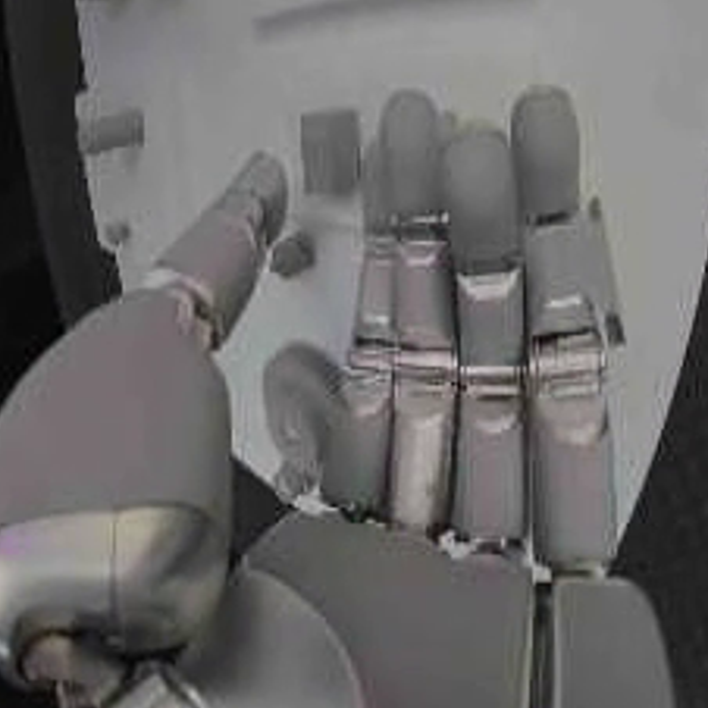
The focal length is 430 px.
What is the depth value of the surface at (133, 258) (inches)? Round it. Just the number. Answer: 11
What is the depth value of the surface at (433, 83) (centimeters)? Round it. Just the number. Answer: 11
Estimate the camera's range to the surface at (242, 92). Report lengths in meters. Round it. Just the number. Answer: 0.16
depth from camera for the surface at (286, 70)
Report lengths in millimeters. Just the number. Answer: 147
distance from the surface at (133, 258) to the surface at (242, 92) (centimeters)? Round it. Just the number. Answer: 15
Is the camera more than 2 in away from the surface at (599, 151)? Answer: yes
